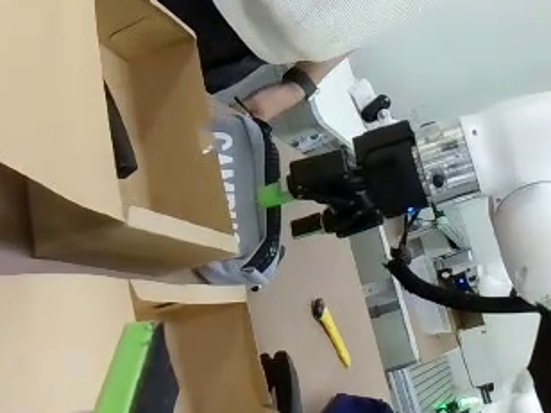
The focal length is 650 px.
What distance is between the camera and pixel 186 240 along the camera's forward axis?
20.06 inches

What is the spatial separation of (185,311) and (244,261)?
14.2 cm

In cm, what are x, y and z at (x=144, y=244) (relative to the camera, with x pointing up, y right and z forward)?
(-3.0, -10.2, 49.7)

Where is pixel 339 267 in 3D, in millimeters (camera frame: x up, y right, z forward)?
(-109, 112, 1147)

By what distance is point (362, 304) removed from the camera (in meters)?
1.199

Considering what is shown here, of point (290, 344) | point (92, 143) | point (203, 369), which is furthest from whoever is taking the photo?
point (290, 344)

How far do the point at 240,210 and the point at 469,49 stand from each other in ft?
9.580

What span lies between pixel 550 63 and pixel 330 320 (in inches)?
121.28

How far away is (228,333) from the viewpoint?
585 mm

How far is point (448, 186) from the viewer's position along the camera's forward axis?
625 mm

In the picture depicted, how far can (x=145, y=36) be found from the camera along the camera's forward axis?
641 millimetres

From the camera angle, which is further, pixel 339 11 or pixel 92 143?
pixel 339 11

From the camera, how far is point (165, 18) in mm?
624

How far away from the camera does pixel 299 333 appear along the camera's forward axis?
878 millimetres

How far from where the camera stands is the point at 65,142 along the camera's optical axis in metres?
0.372

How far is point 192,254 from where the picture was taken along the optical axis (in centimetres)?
56.8

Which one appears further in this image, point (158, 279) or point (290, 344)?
point (290, 344)

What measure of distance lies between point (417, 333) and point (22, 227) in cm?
213.3

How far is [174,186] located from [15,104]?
0.328 m

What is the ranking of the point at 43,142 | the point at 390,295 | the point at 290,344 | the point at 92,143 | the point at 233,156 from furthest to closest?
the point at 390,295 > the point at 290,344 > the point at 233,156 > the point at 92,143 > the point at 43,142

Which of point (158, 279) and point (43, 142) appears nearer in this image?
point (43, 142)

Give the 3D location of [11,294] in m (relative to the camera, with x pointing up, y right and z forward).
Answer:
(-0.048, -0.140, 0.325)

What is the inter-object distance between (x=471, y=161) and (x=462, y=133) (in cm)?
3.2
